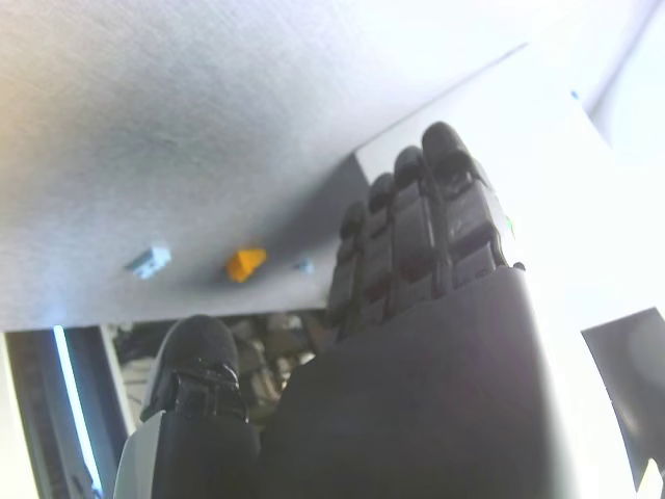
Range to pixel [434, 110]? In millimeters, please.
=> 244 mm
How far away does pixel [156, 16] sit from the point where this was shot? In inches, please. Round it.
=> 5 in
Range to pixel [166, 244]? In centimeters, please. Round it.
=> 28 cm
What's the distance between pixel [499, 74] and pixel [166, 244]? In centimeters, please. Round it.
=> 28 cm
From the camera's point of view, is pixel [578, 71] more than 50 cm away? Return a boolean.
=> False
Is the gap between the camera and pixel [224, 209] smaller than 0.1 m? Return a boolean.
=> False
